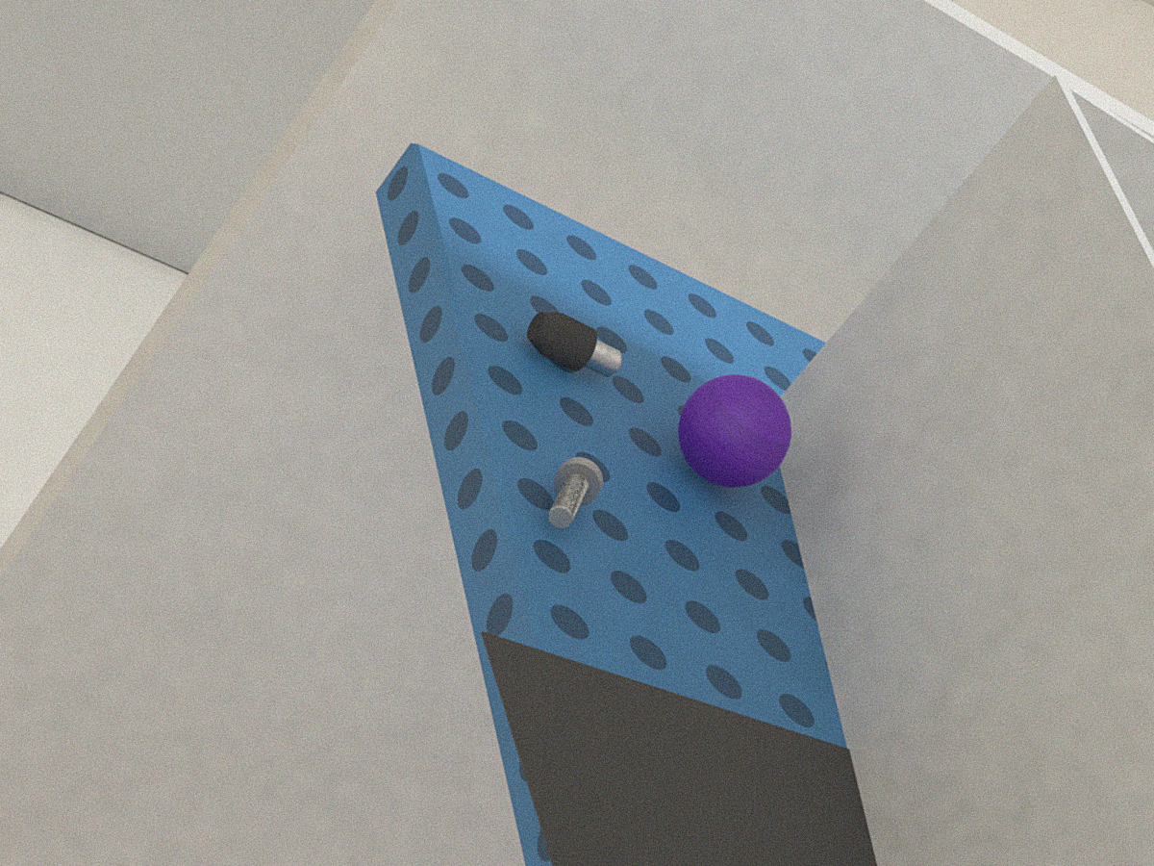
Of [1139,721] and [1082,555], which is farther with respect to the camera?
[1082,555]

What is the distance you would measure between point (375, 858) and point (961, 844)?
0.621 meters

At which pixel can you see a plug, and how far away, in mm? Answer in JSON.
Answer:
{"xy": [572, 343], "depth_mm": 862}

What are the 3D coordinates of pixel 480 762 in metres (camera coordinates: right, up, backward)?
(-0.049, -0.168, -1.259)

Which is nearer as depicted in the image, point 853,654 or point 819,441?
point 853,654

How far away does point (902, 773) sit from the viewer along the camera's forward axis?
760 millimetres

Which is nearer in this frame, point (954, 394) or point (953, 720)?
point (953, 720)

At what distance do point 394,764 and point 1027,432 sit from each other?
1.789 feet

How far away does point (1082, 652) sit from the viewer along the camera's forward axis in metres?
0.709

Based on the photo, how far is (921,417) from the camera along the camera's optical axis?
847mm

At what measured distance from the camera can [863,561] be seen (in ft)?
2.747

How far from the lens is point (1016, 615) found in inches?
29.34

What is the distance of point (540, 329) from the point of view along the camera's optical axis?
85.9cm

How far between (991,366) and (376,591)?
1.414 ft

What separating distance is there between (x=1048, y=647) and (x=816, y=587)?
14.3cm

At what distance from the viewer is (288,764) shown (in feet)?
4.048

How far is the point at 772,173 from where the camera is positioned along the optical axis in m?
1.062

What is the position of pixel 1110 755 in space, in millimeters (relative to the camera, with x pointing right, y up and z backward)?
(146, -88, -677)
